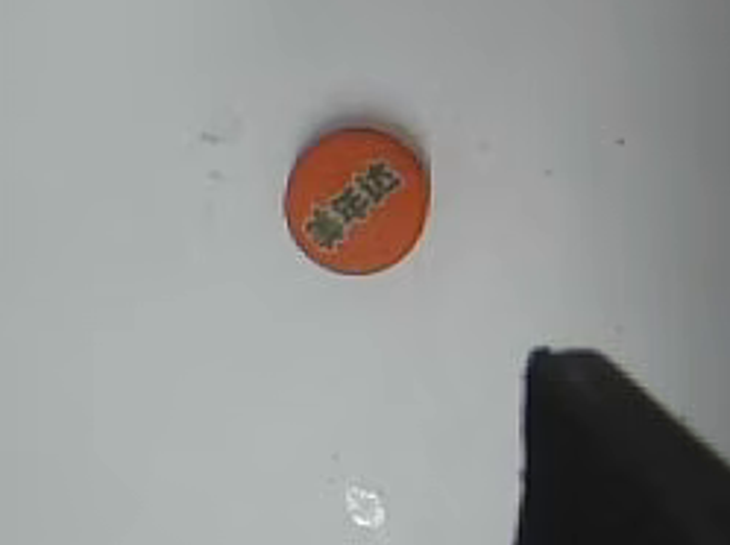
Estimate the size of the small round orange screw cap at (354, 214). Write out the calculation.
Real span: about 2.8 cm
Edge pixels: (341, 270), (375, 130)
Span in the image = sqrt((375 - 341)^2 + (270 - 130)^2) = 144 px
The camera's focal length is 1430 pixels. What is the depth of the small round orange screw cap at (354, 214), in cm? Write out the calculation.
Depth = focal length * real span / span in the image = 1430 * 2.8 / 144 = 27.8 cm
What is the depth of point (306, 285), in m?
0.29
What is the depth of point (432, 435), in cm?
28.5
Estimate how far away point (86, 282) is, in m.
0.29
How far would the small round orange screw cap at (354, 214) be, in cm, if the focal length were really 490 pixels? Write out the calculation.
Depth = focal length * real span / span in the image = 490 * 2.8 / 144 = 9.5 cm
